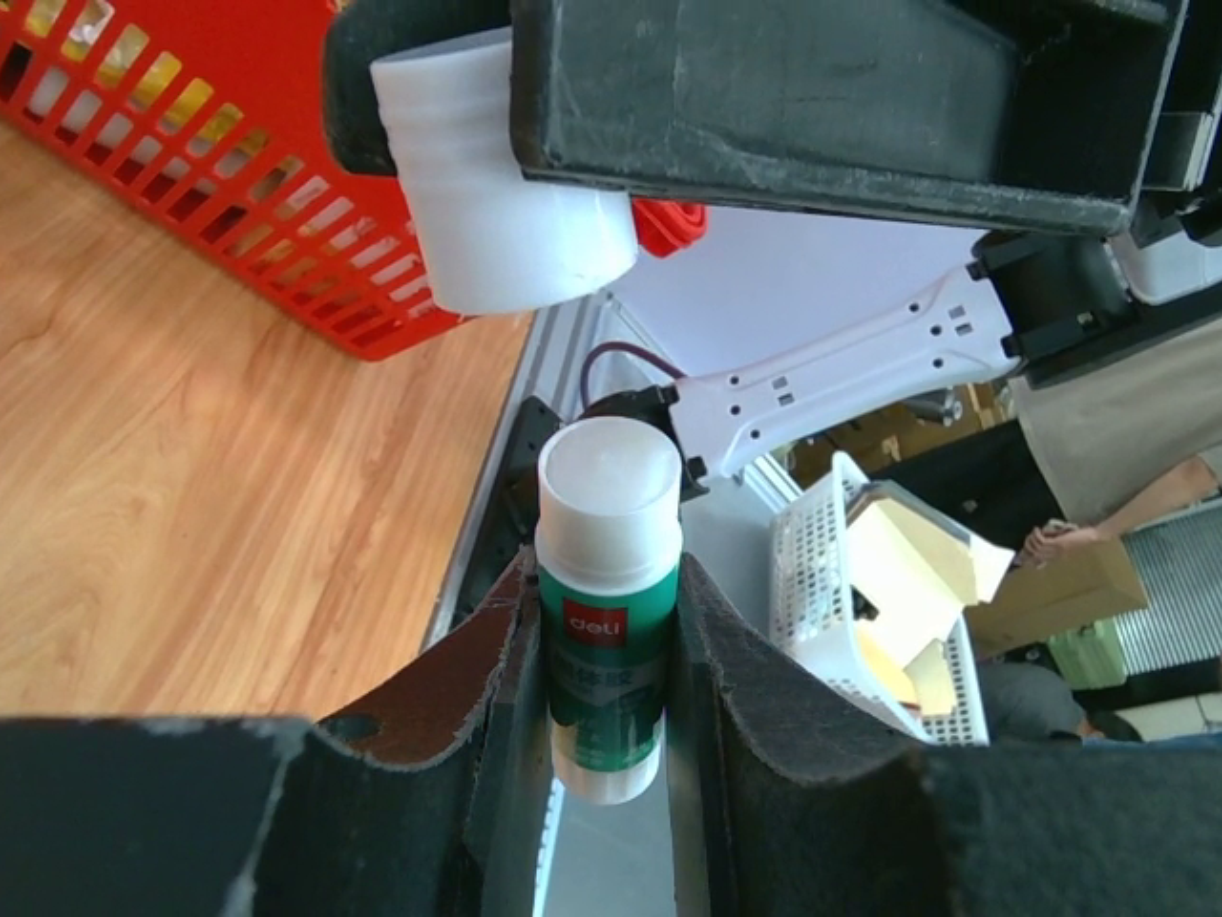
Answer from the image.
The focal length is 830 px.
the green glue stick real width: 17mm.
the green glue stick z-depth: 100mm.
